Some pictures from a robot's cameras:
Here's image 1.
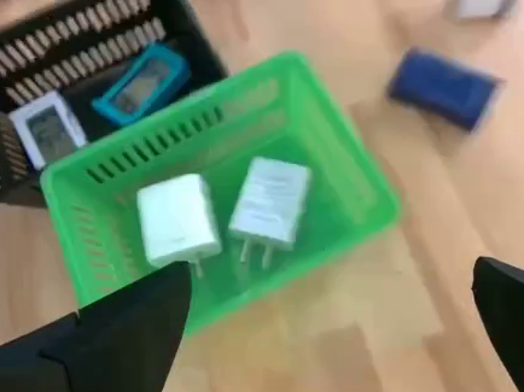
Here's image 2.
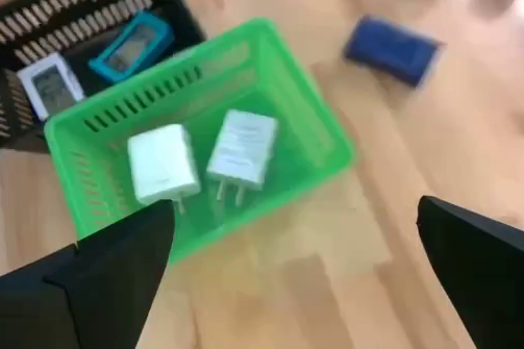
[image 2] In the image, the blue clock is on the left.
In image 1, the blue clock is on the left.
